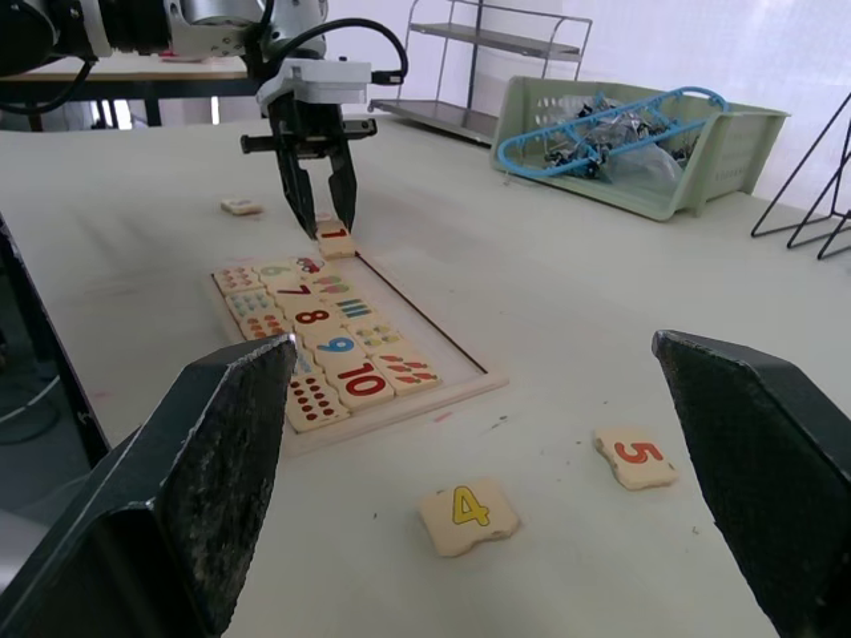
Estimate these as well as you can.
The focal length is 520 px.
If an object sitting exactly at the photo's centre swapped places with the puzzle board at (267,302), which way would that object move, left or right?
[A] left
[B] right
[A] left
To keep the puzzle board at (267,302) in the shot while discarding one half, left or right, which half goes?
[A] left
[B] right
[B] right
